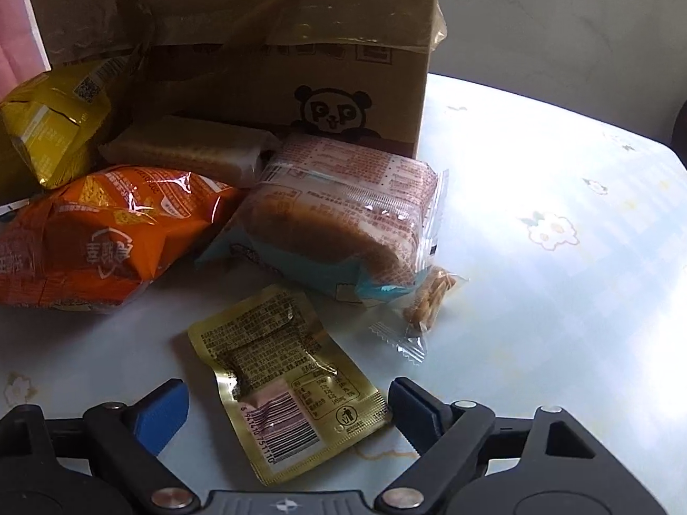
In reality, the gold packet at [296, 400] is 2.1 inches wide.
Of the box and the orange chip bag, the camera is farther from the box.
